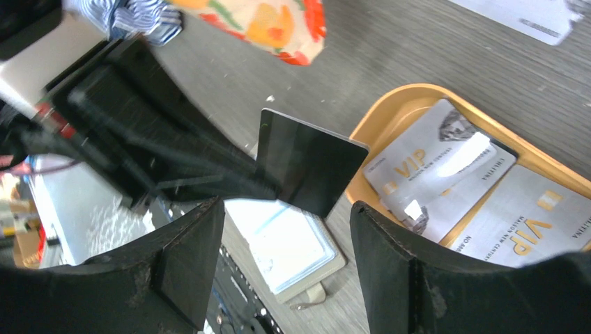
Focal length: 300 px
Quick one: left or right to line the gripper up with the white VIP card @ (442, 149)? Answer: right
In reach or out of reach: with a 7 cm straight-line reach from the fingertips, is the tan tray @ (405, 104) within reach? (yes/no) Answer: no
